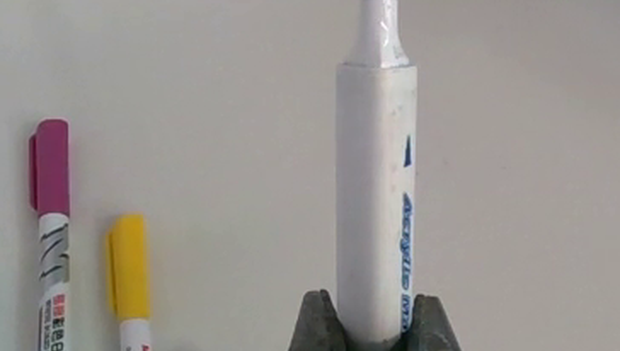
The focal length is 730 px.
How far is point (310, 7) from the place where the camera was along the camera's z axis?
0.377 metres

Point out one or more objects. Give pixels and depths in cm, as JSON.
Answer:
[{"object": "white pen", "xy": [375, 137], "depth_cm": 11.0}]

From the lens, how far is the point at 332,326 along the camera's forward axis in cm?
11.9

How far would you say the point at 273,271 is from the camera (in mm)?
292

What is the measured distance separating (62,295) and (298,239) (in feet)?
0.303

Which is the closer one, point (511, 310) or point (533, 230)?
point (511, 310)

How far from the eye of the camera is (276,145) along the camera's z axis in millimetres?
326

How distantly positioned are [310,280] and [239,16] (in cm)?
14.1

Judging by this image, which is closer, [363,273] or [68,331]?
[363,273]

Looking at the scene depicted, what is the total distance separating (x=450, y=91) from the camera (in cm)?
37.0

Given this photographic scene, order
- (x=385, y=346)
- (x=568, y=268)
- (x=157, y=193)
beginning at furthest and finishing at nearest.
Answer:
1. (x=568, y=268)
2. (x=157, y=193)
3. (x=385, y=346)

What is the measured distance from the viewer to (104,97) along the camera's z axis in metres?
0.319

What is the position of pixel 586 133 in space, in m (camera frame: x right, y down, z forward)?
(0.147, -0.022, 0.375)

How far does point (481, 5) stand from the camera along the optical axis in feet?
1.347

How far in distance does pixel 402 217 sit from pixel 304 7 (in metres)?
0.279

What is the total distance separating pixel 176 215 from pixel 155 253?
0.018 metres

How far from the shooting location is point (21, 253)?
0.897 ft

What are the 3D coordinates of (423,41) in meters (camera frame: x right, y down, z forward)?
(0.060, -0.069, 0.384)
